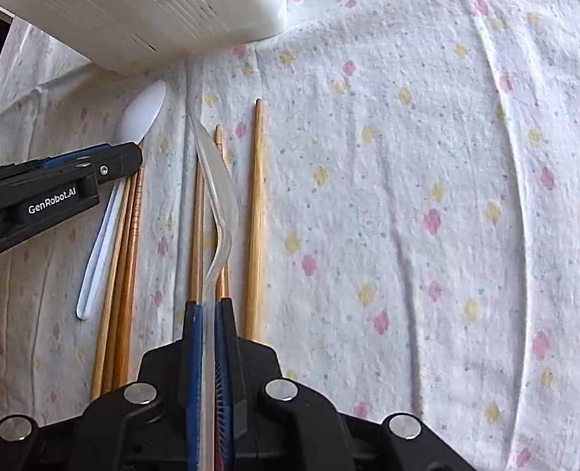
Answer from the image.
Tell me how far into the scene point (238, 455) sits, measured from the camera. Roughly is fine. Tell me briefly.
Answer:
It's about 0.07 metres away.
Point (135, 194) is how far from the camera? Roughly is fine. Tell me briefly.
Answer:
I'd estimate 0.23 metres.
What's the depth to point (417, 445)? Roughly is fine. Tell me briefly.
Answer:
0.07 metres, roughly.
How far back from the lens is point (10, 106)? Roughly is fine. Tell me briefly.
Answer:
Close to 0.32 metres.
